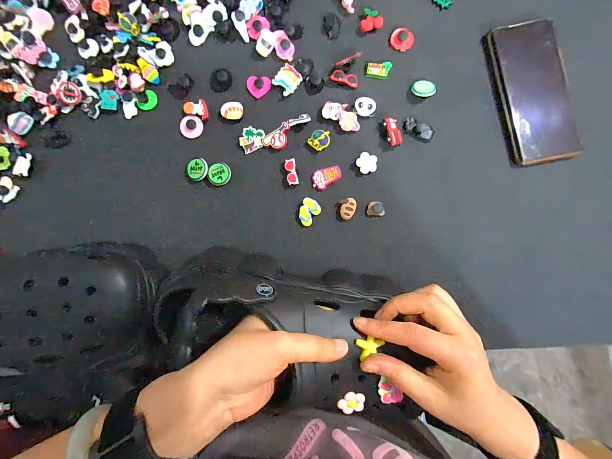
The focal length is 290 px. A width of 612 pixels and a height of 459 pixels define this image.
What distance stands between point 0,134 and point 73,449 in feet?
1.162

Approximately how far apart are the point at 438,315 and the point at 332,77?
275mm

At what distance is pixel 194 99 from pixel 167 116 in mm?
40

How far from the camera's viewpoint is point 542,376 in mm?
1085

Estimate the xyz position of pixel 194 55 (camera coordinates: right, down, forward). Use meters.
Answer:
(-0.133, -0.209, 0.338)

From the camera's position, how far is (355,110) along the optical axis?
330 mm

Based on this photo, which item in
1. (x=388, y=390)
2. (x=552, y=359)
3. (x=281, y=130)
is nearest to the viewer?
(x=388, y=390)

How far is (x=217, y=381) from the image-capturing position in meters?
0.196

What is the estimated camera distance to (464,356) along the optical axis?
0.713 feet

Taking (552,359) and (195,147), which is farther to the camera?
(552,359)

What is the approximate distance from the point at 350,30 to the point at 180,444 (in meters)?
0.430

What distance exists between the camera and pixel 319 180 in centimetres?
32.8

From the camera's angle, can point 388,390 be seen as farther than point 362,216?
No

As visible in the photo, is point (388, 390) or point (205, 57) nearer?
point (388, 390)

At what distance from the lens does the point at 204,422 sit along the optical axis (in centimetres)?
19.7

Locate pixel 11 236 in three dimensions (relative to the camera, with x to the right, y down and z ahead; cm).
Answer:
(-34.2, 0.8, 32.5)

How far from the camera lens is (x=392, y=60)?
33.9cm

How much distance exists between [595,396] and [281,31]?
62.02 inches

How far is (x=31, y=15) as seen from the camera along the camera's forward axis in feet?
1.098

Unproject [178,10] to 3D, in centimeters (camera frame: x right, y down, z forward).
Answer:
(-15.3, -26.3, 33.8)

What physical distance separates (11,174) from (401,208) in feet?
1.496

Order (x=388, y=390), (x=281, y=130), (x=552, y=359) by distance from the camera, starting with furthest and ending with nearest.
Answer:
(x=552, y=359)
(x=281, y=130)
(x=388, y=390)

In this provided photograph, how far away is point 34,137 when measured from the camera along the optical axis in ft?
1.081
